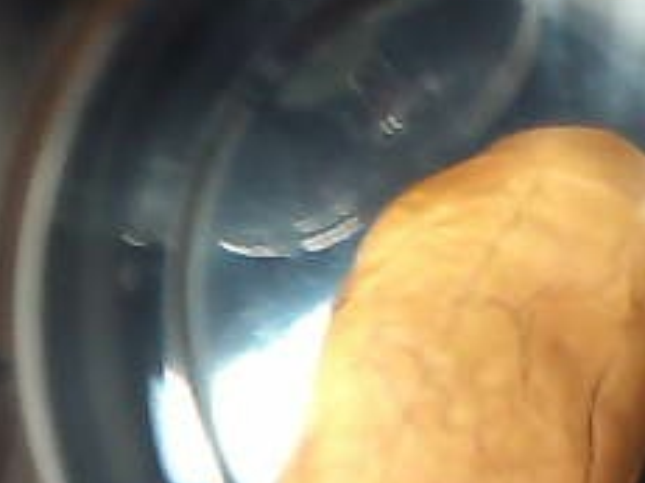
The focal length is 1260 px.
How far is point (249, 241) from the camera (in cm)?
25.6
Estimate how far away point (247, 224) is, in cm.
25.7
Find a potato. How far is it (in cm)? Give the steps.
Pixel: (490, 403)
Opposite edges: (317, 361), (639, 472)
Size in the image = √((639 - 317)² + (472 - 361)²) = 341 px
Actual size ≈ 4.7 cm
Distance from the camera = focal length · actual size / size in the image = 1260 · 4.7 / 341 = 17.4 cm
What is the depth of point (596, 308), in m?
0.171
